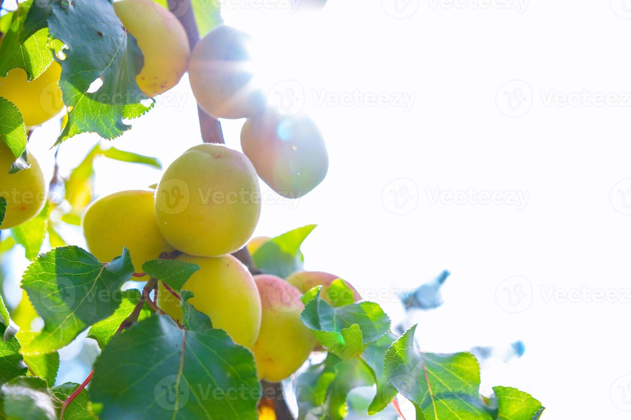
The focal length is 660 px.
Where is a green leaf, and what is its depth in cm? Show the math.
Pixel: (72, 292)
Opposite edges: (25, 349), (126, 249)
Span in the image = sqrt((126 - 25)**2 + (349 - 249)**2) = 142 px
Physical span ~ 5.3 cm
Distance from the camera = focal length * physical span / span in the image = 660 * 5.3 / 142 = 24.6 cm
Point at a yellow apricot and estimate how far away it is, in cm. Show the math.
Pixel: (208, 201)
Opposite edges: (192, 253), (226, 148)
Span in the image = sqrt((226 - 192)**2 + (253 - 148)**2) = 110 px
Physical span ~ 4.9 cm
Distance from the camera = focal length * physical span / span in the image = 660 * 4.9 / 110 = 29.4 cm
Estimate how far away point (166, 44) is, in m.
0.347
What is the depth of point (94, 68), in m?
0.272
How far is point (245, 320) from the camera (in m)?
0.300
